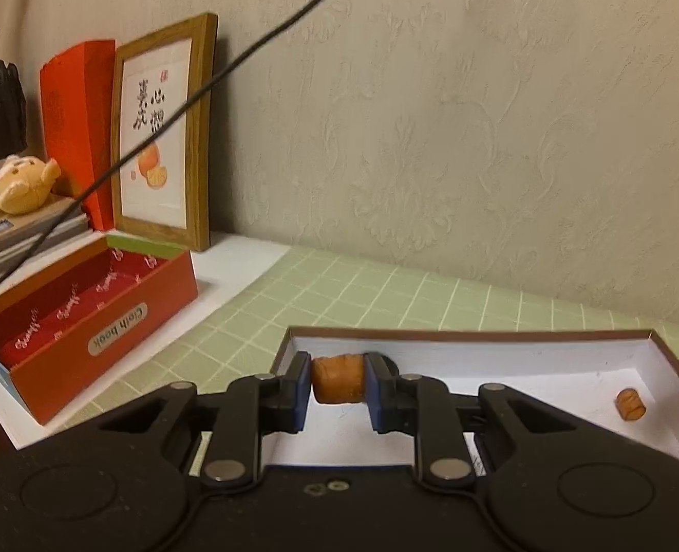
I want to know how far the spot at (98, 468) is from the camera. Measure in mm.
Answer:
about 53 mm
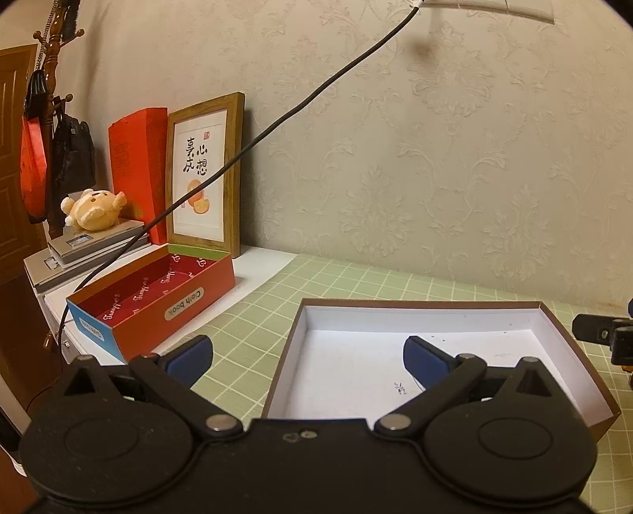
I want to know how far the spot at (317, 408) is from the camera. Measure in mm.
Answer:
about 256 mm
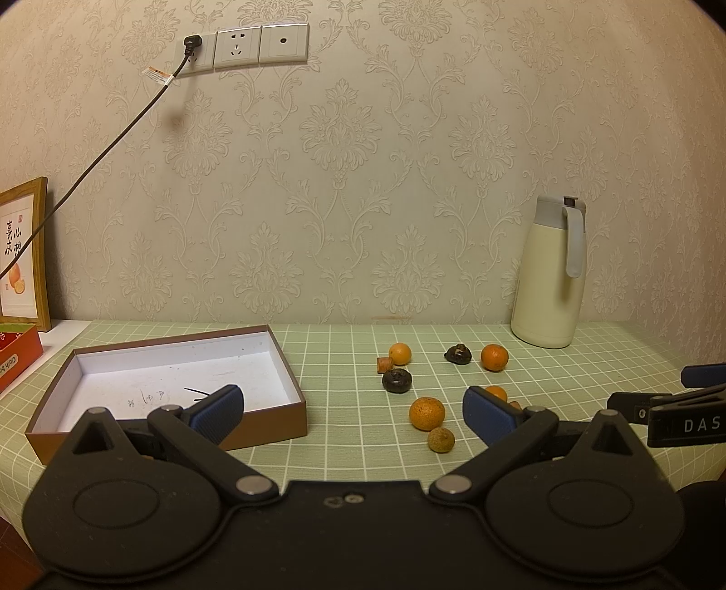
I want to know how far the spot at (519, 174) is from the camera. Measure in mm.
Answer:
about 571 mm
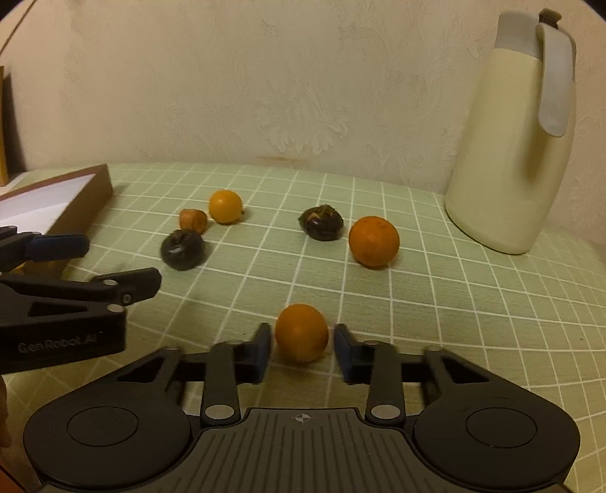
I want to know how far the spot at (83, 327) is from the camera. Measure in mm.
Answer:
about 76 mm
